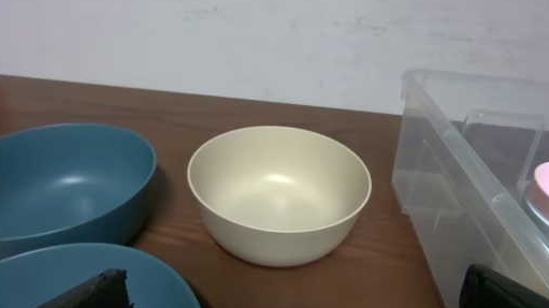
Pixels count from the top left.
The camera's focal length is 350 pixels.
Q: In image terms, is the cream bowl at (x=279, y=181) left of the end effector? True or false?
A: True.
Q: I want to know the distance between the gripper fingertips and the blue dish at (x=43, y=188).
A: 36.3 centimetres.
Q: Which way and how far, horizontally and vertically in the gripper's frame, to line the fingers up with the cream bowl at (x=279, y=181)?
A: Left by 1.0 centimetres and down by 12.4 centimetres.
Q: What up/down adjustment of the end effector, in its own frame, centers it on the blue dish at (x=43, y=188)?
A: Down by 11.0 centimetres.
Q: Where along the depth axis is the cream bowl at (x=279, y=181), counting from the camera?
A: 39.9 centimetres.
